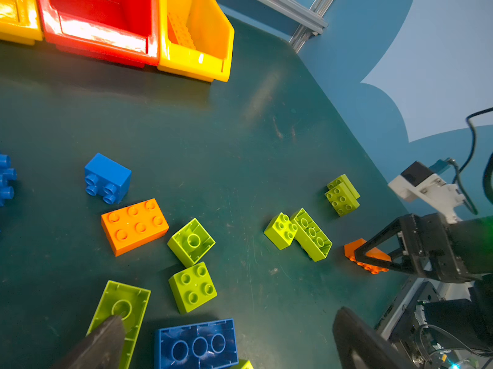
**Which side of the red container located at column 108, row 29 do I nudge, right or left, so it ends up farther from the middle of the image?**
right

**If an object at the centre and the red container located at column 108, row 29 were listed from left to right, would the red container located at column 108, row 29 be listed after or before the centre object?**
before

